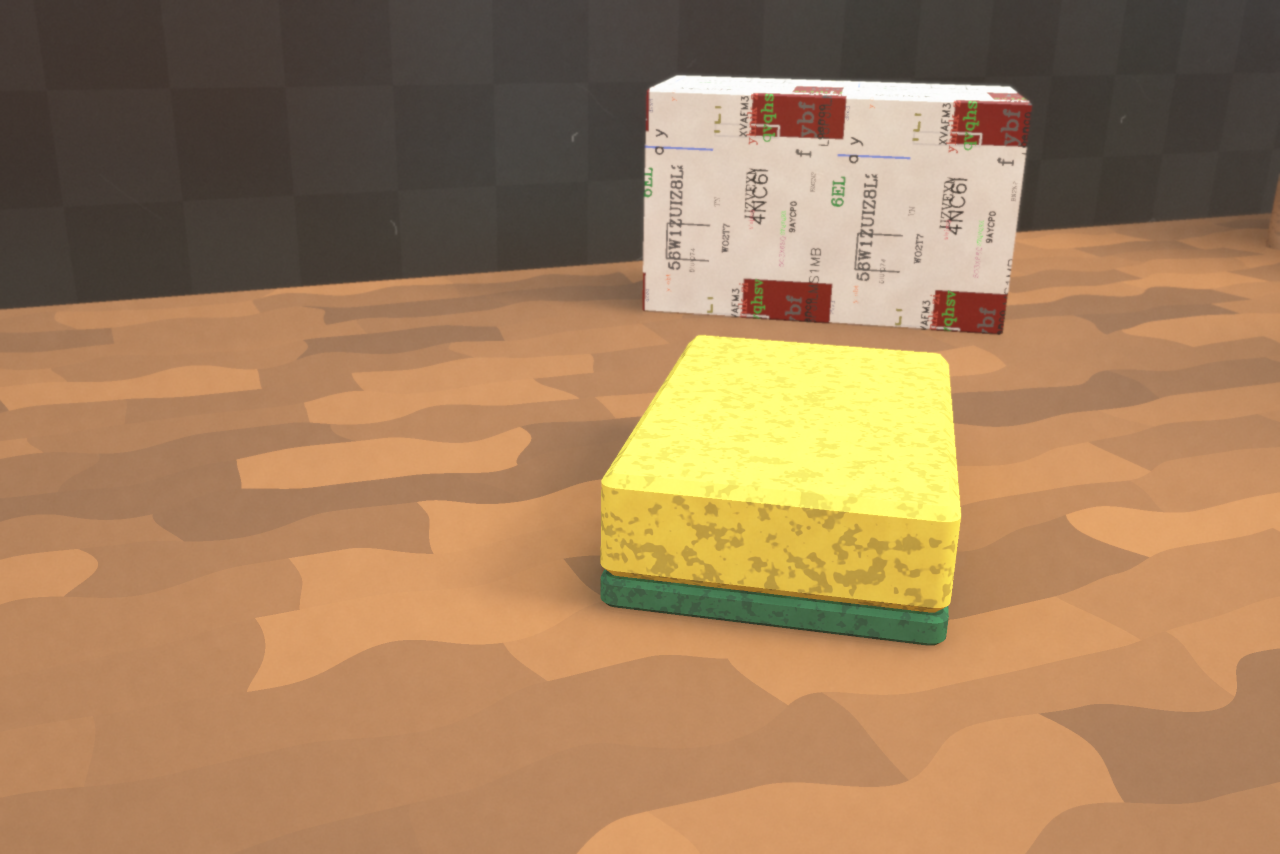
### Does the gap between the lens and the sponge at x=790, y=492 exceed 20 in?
no

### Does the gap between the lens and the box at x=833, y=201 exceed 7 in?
yes

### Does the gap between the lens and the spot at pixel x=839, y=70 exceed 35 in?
no

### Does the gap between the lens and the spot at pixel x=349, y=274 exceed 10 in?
yes

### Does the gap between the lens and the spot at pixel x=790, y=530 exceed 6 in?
yes

